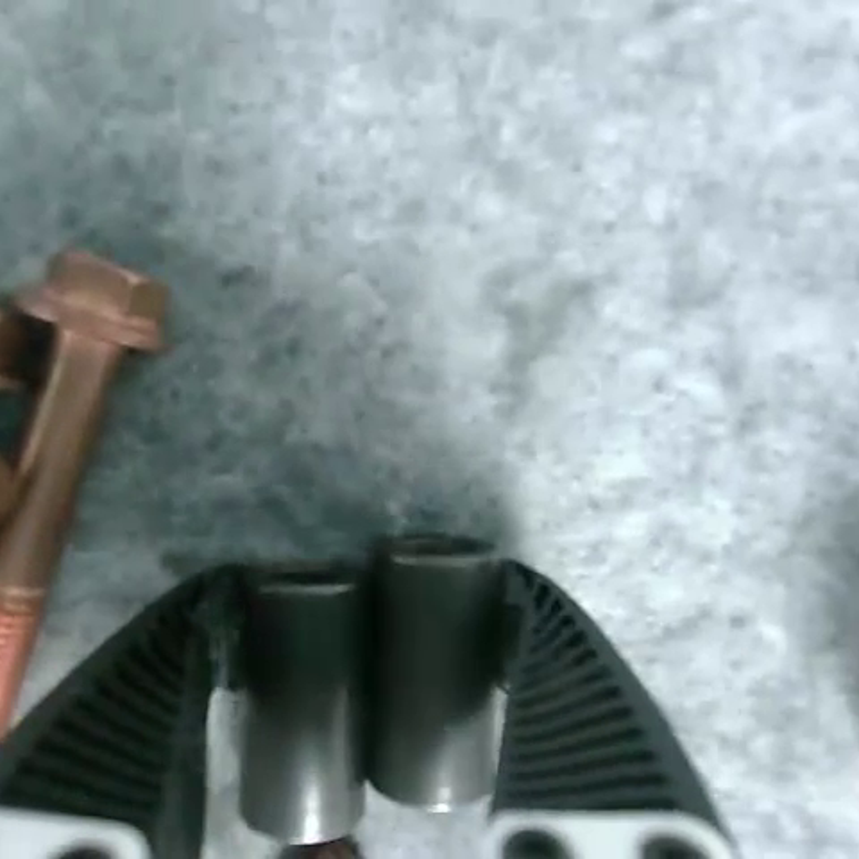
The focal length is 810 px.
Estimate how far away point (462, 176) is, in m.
0.113
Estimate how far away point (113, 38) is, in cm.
11.0
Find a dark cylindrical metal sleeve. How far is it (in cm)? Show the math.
Location: (303, 756)
Endpoints: (246, 705), (362, 705)
Size in the image = 362 - 246 = 116 px
Real size ~ 1.5 cm
Depth = focal length * real size / size in the image = 810 * 1.5 / 116 = 10.5 cm
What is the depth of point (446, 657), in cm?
10.1
